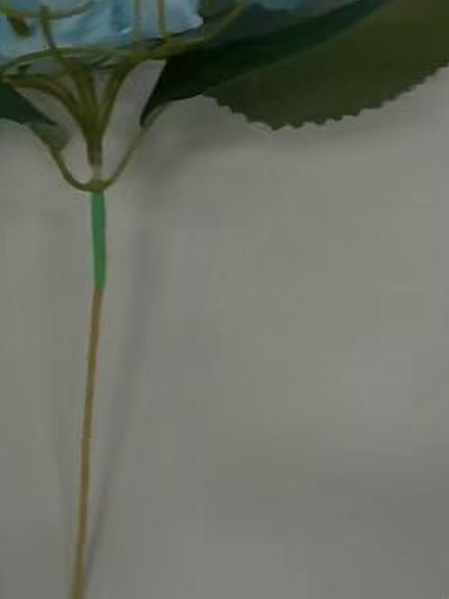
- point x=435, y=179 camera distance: 21.8 cm
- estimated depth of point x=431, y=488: 25.1 cm
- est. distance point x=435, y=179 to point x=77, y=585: 20.6 cm
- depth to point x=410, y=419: 24.3 cm
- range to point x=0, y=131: 21.2 cm
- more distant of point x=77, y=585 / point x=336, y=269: point x=77, y=585
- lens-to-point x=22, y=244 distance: 22.4 cm
